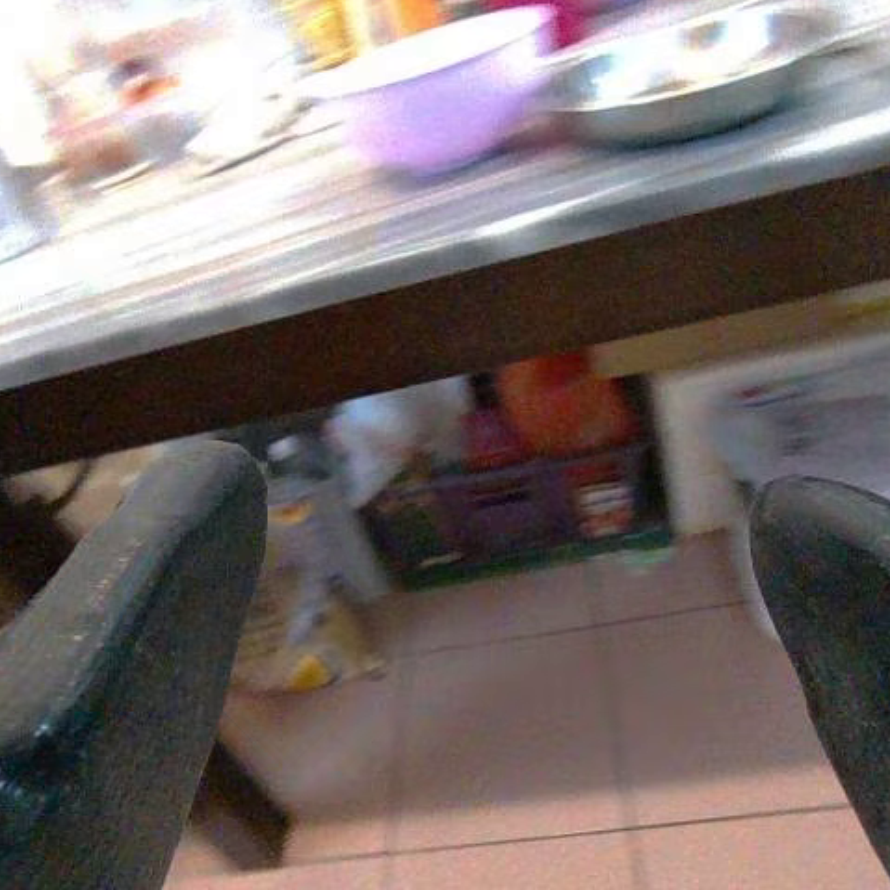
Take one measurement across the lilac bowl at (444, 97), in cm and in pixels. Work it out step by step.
True size ≈ 12.1 cm
Edges: (346, 133), (548, 61)
Size in pixels = √((548 − 346)² + (133 − 61)²) = 214 px
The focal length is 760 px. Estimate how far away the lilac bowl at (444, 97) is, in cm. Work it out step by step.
Depth = focal length × true size / size in pixels = 760 × 12.1 / 214 = 43.0 cm
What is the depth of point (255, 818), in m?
0.875
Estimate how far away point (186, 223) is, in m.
0.559
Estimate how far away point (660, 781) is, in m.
0.867
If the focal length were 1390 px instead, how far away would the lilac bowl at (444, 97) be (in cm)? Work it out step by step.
Depth = focal length × true size / size in pixels = 1390 × 12.1 / 214 = 78.6 cm
